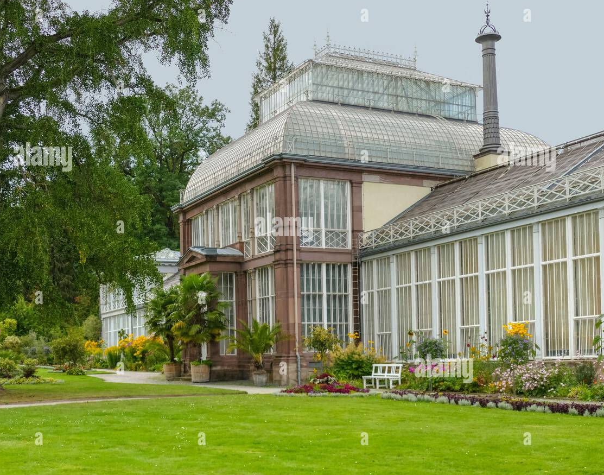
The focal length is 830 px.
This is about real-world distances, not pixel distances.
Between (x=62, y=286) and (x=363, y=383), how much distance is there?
1020 centimetres

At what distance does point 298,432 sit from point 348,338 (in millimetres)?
16257

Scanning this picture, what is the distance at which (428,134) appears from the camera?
3106 centimetres

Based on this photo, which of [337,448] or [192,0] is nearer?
[337,448]

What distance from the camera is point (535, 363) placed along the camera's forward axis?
1935 cm

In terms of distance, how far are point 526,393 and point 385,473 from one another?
428 inches

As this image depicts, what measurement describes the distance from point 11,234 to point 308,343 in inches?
408

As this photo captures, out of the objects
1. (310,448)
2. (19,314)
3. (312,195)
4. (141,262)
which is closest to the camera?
(310,448)

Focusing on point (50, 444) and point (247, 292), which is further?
point (247, 292)

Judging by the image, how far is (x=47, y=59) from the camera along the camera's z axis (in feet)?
71.4

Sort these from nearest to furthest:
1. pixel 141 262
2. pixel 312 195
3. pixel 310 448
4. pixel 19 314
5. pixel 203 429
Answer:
pixel 310 448, pixel 203 429, pixel 141 262, pixel 312 195, pixel 19 314

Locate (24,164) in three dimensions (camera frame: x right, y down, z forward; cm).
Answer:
(-749, -198, 2226)

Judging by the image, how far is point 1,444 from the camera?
1141 cm

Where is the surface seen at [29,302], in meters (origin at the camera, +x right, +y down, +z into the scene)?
(-15.46, 3.66, 46.61)

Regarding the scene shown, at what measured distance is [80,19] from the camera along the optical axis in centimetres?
2147

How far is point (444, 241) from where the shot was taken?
24.4 m

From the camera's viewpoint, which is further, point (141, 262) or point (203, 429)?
point (141, 262)

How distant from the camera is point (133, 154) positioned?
22.3m

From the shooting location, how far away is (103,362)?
45.8m

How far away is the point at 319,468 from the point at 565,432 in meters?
4.41

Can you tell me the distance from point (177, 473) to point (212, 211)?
2489 cm

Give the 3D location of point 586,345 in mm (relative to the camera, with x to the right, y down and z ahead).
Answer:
(6571, 2497, 19277)

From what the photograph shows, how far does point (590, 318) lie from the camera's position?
19260mm
